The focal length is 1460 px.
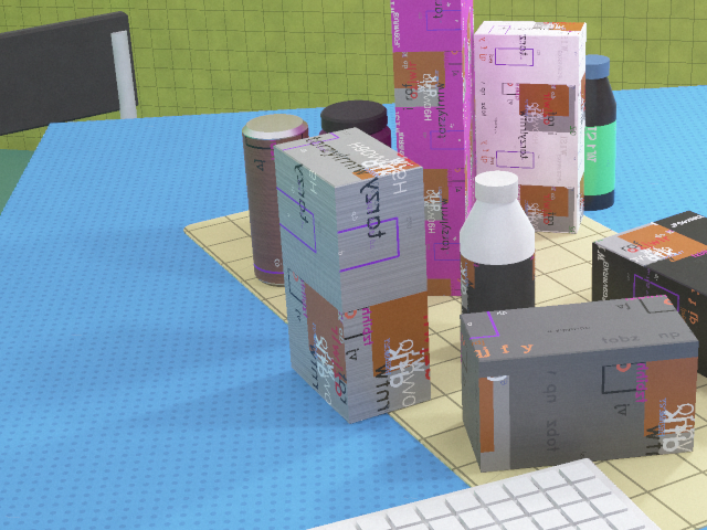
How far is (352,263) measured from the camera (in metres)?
0.945

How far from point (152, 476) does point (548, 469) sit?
254mm

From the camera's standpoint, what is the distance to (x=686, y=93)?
159.5 centimetres

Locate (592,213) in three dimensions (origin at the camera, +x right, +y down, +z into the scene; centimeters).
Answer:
(21.2, -4.6, 130.5)

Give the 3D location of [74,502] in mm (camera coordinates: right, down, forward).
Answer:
(-177, 151, 922)

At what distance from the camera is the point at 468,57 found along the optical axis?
1179 mm

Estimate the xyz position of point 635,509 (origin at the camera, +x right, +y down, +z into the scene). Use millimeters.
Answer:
(165, 143, 858)

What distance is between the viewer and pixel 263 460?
95.6cm

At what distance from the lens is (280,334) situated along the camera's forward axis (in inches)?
44.17

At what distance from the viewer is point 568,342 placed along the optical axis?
2.984ft

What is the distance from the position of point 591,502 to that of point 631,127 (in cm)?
71.6

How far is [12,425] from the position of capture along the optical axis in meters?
1.015

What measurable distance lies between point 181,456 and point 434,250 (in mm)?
289

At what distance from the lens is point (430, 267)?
115.4 cm

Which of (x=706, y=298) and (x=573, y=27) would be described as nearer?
(x=706, y=298)

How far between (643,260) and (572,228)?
205mm

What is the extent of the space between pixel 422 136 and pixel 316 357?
0.202 m

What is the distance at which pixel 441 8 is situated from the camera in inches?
41.98

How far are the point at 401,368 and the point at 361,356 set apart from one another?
3.4 centimetres
